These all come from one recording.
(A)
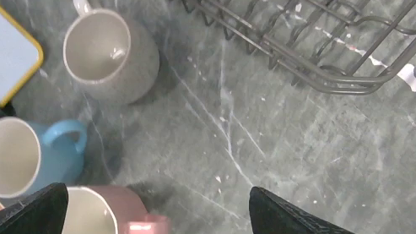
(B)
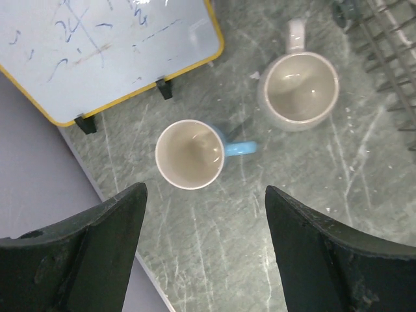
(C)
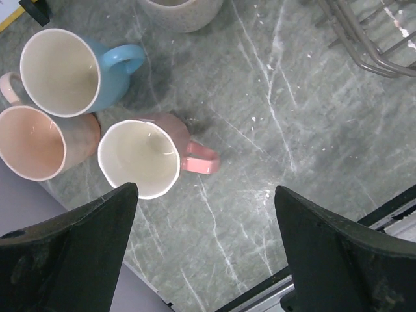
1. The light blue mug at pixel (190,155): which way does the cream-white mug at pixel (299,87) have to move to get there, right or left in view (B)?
Left.
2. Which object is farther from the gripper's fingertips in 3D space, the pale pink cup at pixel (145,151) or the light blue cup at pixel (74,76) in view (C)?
The light blue cup.
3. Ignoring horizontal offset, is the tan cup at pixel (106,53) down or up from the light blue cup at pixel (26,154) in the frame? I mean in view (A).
Up.
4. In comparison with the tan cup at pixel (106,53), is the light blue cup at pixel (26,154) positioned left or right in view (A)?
Left.
